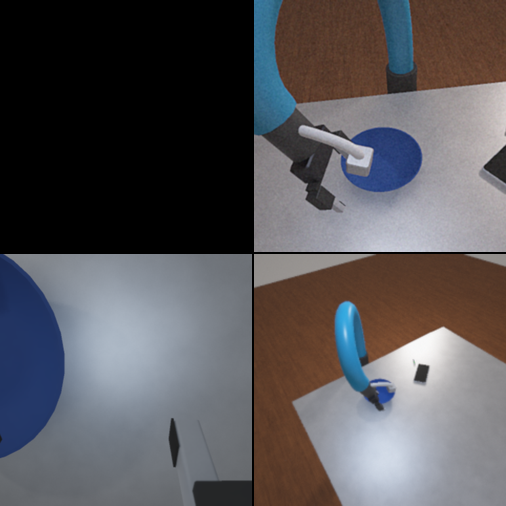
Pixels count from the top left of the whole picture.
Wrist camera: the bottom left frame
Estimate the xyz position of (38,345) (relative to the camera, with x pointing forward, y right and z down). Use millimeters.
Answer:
(199, -74, -29)

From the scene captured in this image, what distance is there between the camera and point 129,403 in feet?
0.680

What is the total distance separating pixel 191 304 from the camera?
18.9cm

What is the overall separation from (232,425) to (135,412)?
0.086 meters

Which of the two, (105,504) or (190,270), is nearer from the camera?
(190,270)

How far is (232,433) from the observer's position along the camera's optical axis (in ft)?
0.663

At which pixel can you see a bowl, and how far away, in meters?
[10, 351], 0.206 meters

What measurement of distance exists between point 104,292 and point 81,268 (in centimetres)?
2.6

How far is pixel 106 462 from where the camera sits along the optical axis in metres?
0.218

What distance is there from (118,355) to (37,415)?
83 mm

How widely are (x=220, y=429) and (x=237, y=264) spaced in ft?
0.447

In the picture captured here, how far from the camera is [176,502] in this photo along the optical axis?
8.57 inches

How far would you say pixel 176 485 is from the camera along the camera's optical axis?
215 mm

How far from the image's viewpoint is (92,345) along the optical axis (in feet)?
0.664

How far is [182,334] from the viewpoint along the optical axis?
0.193 metres

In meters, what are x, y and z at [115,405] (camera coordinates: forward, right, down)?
(0.209, -0.010, 0.023)

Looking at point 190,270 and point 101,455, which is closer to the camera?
point 190,270

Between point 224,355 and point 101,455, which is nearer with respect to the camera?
point 224,355
